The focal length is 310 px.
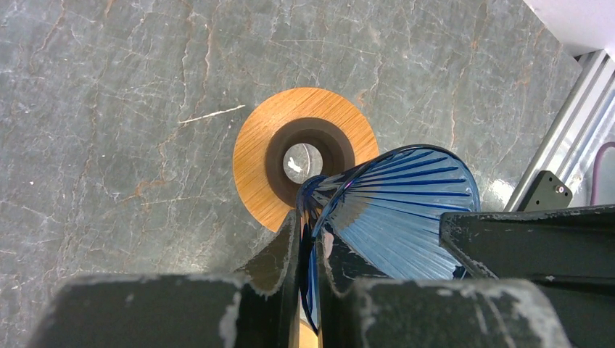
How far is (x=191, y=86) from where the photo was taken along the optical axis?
0.316 m

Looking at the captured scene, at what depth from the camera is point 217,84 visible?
1.061 feet

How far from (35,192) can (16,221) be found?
1.19 inches

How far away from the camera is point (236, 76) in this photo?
0.328m

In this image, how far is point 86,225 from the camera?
0.298 meters

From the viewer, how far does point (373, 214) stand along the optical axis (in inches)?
7.22

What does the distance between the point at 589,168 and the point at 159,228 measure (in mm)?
611

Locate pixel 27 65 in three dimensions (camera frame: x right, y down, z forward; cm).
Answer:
(-25.4, -9.7, 27.7)

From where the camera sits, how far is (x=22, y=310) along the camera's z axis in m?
0.289

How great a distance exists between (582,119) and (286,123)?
1.668 feet

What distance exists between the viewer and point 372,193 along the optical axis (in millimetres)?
182

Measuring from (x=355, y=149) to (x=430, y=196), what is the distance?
0.222ft

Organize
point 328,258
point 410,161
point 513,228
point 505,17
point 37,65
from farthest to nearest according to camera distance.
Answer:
point 505,17 → point 37,65 → point 410,161 → point 513,228 → point 328,258

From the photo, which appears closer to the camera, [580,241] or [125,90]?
[580,241]

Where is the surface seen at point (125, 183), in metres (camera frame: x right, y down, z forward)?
(-0.183, 0.008, 0.305)

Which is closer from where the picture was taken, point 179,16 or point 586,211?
point 586,211

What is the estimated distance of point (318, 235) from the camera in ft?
0.346

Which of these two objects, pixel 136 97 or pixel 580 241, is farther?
pixel 136 97

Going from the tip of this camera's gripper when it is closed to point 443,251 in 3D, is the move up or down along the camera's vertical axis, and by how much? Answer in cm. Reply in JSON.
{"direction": "down", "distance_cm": 2.2}

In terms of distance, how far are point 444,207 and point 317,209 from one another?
71 millimetres

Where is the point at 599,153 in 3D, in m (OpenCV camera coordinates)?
(0.449, -0.034, 0.486)

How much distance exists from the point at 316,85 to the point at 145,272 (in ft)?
0.878

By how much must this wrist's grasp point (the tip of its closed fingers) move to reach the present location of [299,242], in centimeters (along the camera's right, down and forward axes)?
(-0.2, 0.3, -5.0)

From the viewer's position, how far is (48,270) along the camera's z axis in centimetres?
29.2

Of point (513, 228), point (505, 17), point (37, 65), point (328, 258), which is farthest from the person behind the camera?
point (505, 17)

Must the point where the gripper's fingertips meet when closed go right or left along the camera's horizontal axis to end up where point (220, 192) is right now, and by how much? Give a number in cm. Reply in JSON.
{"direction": "left", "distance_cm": 9.5}

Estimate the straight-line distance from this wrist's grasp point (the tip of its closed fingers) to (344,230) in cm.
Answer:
4.5
